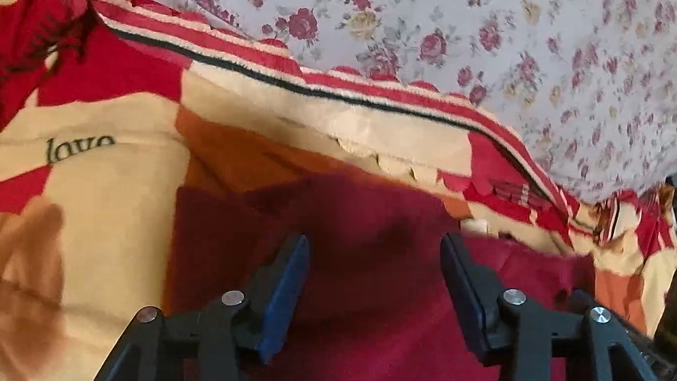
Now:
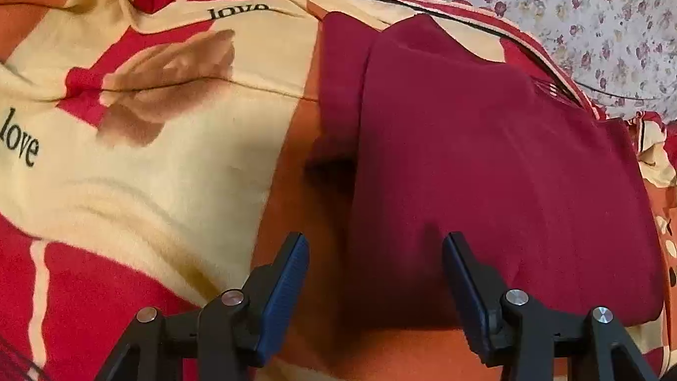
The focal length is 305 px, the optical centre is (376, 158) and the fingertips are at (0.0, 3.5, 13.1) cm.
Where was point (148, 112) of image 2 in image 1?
out of view
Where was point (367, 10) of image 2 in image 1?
[275, 107]
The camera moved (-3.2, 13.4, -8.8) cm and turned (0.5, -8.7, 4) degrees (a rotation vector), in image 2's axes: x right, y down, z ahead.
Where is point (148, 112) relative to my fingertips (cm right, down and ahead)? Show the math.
In image 1: out of view, so can't triangulate
Depth by eye ≈ 14.2 cm
Right of the camera ≈ -13.4 cm
Down from the camera ≈ -2.8 cm
From the fingertips = (right, down, depth) − fingertips = (-13.4, -2.8, 14.2) − (0.0, 3.5, 13.1) = (-13.4, -6.3, 1.1) cm
Would closing now pinch that exact spot? no
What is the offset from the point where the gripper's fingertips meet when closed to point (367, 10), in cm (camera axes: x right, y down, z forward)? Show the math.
In image 1: (275, 107)
Lens distortion: too large to triangulate
Depth by eye ≈ 30.9 cm
Right of the camera ≈ -0.9 cm
Down from the camera ≈ -16.3 cm
From the fingertips = (right, down, depth) − fingertips = (-0.9, -16.3, 30.9) − (0.0, 3.5, 13.1) = (-0.9, -19.8, 17.8) cm
Would closing now pinch that exact spot? no
